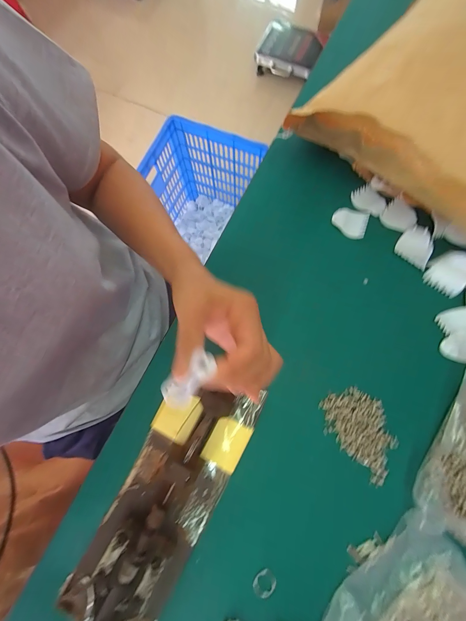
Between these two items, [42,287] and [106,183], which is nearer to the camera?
[42,287]

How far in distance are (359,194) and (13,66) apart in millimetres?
384

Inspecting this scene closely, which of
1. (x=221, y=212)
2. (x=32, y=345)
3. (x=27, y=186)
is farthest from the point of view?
(x=221, y=212)

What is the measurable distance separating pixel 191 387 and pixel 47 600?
0.29 m

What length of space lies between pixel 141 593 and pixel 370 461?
26.0 cm

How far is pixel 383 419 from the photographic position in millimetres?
294

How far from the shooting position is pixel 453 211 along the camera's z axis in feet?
1.01

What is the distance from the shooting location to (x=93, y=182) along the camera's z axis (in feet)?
1.05

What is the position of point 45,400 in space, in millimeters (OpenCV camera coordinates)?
(-180, 86, 241)

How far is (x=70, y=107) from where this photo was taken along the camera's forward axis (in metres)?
0.24

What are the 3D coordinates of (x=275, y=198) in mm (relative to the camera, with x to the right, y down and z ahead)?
(62, -162, 366)

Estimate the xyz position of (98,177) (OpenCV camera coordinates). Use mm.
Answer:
(-170, -168, 317)

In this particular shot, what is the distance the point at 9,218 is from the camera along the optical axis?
172mm

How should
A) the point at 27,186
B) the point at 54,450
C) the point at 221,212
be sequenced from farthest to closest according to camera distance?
the point at 221,212 > the point at 54,450 > the point at 27,186

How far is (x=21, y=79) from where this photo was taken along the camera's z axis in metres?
0.20

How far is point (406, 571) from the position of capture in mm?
256

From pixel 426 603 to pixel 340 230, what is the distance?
41.6 cm

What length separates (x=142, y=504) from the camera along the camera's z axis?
0.27 meters

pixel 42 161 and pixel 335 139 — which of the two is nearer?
pixel 42 161

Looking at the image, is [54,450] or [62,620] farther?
[54,450]

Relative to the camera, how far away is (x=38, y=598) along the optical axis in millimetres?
251

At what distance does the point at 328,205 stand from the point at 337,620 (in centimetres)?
47.1

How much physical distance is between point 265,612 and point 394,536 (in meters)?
0.15
